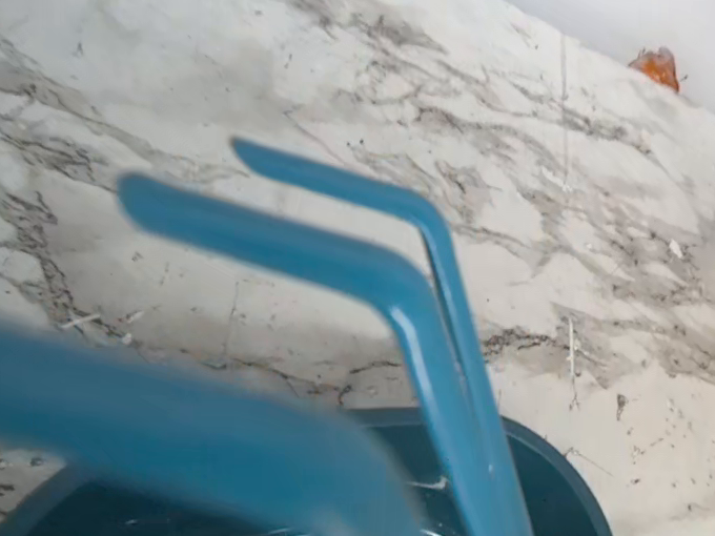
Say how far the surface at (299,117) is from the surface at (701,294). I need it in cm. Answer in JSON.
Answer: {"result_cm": 23.4}
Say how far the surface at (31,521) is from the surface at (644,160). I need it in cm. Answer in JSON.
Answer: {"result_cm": 36.1}
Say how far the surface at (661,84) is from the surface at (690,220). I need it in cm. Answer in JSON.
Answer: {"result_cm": 11.4}
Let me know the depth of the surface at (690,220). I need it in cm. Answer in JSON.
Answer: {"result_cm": 40.5}
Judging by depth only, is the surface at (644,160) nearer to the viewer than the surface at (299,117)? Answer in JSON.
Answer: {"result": false}
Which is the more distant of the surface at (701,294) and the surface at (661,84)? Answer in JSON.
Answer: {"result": "surface at (661,84)"}
